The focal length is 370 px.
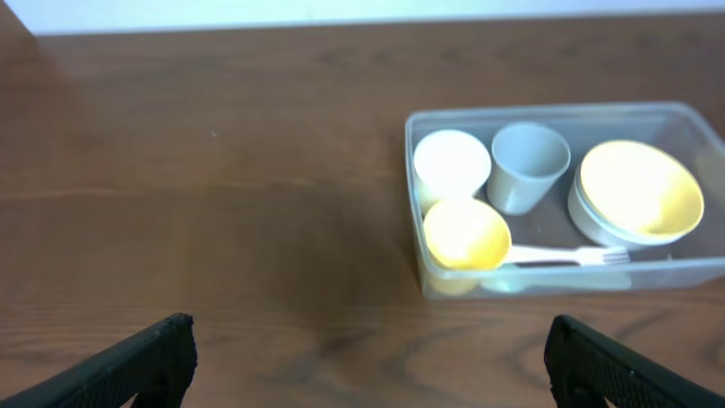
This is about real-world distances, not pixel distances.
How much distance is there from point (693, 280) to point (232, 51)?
68.0 centimetres

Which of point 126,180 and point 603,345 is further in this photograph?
point 126,180

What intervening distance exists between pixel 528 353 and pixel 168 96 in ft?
1.902

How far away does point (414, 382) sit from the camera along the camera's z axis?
339mm

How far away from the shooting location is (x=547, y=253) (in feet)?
1.316

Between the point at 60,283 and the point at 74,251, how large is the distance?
3.9cm

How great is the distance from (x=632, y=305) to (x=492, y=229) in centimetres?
18.5

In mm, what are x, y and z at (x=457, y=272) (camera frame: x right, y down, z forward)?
(73, 54, 293)

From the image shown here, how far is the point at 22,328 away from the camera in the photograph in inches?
14.47

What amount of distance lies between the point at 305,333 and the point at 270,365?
43 mm

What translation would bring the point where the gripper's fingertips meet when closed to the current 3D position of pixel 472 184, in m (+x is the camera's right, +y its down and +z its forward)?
(0.104, -0.053, 0.257)

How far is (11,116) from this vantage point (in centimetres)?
52.9

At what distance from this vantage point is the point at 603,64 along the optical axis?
0.576 meters

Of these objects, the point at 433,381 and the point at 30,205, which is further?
the point at 30,205

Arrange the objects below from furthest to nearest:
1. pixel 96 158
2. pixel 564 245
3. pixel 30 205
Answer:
pixel 96 158, pixel 30 205, pixel 564 245

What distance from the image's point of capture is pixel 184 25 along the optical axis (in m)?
0.634

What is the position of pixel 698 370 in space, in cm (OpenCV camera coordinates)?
(31.2, 15.5, 34.2)

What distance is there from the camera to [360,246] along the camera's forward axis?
41.4cm

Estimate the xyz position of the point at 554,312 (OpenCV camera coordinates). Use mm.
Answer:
(193, 110, 372)

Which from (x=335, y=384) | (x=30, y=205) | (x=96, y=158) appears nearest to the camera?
(x=335, y=384)

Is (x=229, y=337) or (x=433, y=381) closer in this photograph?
(x=433, y=381)

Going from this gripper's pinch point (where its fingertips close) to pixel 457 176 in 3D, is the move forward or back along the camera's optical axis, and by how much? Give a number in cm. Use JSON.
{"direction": "forward", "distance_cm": 26.3}

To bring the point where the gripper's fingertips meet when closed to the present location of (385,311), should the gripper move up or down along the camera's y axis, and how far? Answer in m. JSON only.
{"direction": "down", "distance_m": 0.075}

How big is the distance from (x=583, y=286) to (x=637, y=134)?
0.192 m

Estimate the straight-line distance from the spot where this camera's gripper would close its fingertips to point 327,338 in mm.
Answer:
285

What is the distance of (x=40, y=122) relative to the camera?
52.2 centimetres

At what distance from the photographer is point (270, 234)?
0.423 meters
